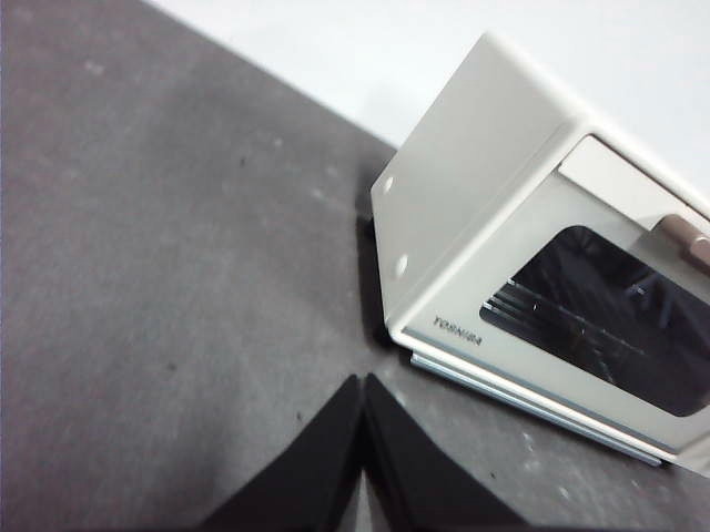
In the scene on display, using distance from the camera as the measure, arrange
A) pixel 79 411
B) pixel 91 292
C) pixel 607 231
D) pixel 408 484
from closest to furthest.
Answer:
1. pixel 408 484
2. pixel 79 411
3. pixel 91 292
4. pixel 607 231

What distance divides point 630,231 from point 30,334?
0.316m

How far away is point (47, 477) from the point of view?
193 mm

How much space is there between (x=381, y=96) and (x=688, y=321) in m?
0.511

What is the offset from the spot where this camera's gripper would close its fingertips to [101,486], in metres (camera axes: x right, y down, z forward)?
(-0.105, 0.058, 0.079)

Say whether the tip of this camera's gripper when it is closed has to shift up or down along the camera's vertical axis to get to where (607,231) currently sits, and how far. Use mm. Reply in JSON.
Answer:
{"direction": "up", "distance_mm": 50}

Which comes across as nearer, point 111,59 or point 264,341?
point 264,341

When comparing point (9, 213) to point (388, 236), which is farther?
point (388, 236)

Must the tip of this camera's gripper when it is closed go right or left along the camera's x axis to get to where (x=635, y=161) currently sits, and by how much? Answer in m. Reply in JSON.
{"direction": "right", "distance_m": 0.141}

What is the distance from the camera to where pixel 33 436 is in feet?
0.659

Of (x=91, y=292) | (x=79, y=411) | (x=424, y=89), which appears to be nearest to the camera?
(x=79, y=411)

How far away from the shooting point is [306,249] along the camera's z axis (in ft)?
1.352

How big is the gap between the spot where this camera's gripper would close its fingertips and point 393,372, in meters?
0.241

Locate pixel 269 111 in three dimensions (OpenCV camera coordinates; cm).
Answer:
(-10.8, -17.8, 57.8)

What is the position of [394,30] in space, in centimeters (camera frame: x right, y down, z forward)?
(4.1, -31.3, 66.9)

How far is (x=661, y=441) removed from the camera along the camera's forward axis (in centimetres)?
42.6

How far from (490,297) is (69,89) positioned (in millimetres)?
350

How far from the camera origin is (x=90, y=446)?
0.690ft

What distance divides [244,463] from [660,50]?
0.737 m

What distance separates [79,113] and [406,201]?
9.95 inches

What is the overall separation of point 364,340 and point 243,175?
0.613ft

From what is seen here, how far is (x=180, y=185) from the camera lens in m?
0.377

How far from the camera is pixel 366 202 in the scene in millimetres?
549

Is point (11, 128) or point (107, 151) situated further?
point (107, 151)

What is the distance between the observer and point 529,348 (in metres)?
0.354

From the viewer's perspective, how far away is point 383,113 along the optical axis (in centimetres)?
73.8

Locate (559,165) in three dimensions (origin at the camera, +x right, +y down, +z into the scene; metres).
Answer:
(0.103, -0.053, 0.266)
